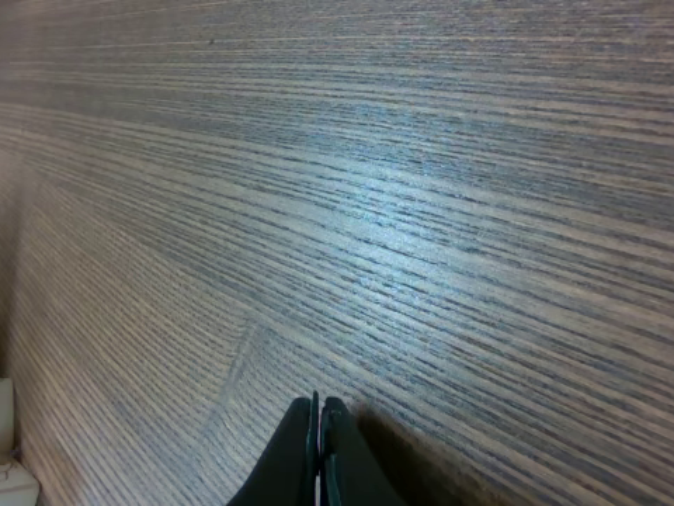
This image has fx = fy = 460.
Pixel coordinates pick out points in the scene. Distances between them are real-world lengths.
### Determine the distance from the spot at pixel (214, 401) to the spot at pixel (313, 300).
4.1 centimetres

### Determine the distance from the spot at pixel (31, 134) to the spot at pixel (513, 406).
25.8 centimetres

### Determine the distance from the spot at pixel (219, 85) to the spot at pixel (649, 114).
12.0 centimetres

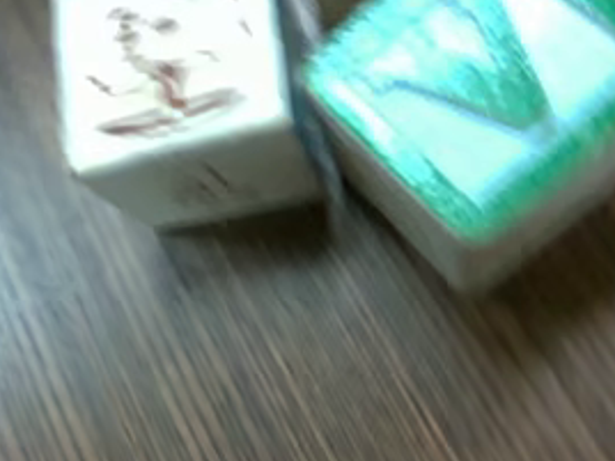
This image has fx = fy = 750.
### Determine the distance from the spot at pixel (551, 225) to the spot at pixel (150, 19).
5.8 centimetres

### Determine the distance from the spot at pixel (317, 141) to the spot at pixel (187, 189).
2.0 centimetres

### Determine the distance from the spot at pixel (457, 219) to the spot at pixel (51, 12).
9.5 centimetres

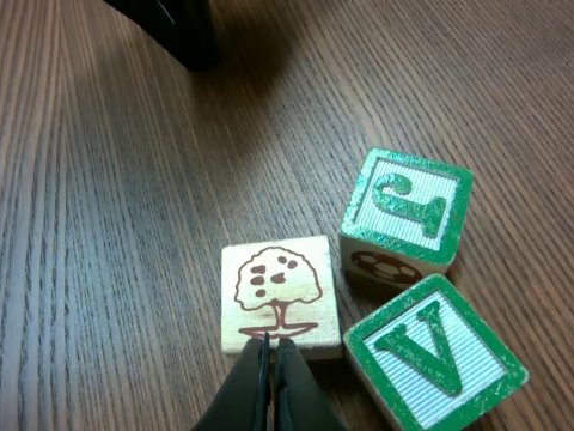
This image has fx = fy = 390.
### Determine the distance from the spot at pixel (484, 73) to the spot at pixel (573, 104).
3.3 centimetres

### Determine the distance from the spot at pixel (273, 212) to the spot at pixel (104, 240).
6.8 centimetres

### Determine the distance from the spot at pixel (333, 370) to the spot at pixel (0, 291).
13.2 centimetres

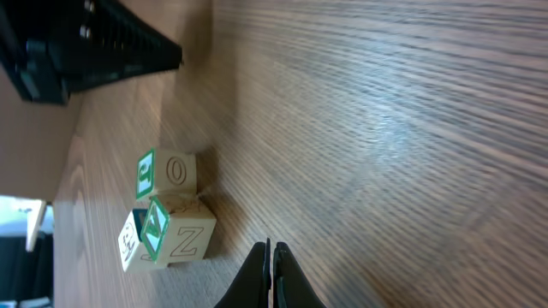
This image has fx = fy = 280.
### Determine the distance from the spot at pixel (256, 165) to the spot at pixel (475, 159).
9.6 centimetres

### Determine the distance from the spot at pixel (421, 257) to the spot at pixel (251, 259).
5.3 centimetres

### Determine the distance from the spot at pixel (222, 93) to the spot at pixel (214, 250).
9.9 centimetres

